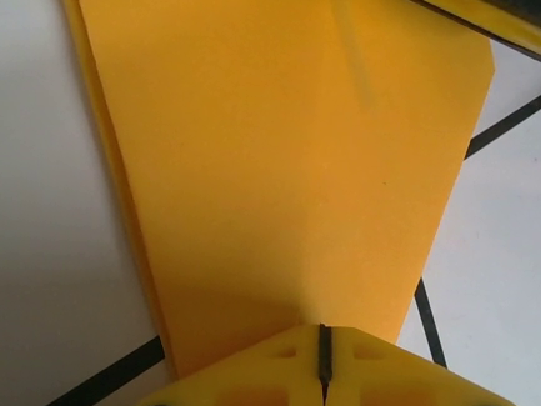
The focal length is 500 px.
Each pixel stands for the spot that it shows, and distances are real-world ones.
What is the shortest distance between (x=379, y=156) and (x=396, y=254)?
22 mm

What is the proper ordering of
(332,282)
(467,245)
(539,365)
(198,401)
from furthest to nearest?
(539,365)
(467,245)
(332,282)
(198,401)

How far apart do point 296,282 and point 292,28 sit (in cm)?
4.8

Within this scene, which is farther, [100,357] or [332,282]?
[332,282]

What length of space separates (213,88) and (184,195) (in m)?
0.018

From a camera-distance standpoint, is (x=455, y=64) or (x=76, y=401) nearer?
(x=76, y=401)

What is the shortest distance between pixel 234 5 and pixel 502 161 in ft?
0.288

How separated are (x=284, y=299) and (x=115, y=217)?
0.035 m

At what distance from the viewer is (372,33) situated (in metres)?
0.100

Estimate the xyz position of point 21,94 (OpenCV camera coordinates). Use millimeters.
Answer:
(-33, -15, 69)

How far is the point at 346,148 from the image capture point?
3.90 inches

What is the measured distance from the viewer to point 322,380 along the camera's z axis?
0.072 meters

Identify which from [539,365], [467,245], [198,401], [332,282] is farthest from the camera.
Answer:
[539,365]

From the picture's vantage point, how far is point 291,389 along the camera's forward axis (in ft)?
0.234

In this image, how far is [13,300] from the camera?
71mm

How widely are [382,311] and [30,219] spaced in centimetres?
7.2

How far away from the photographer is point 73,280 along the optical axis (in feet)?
0.244

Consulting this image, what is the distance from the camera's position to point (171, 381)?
0.275 feet

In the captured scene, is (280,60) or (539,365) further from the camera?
(539,365)

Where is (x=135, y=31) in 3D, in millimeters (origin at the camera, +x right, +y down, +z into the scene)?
(-20, -26, 75)

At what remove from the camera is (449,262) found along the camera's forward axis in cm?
12.0

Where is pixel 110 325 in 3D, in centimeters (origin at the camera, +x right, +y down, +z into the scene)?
(-2.4, 1.8, 7.8)

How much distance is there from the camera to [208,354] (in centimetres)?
8.6
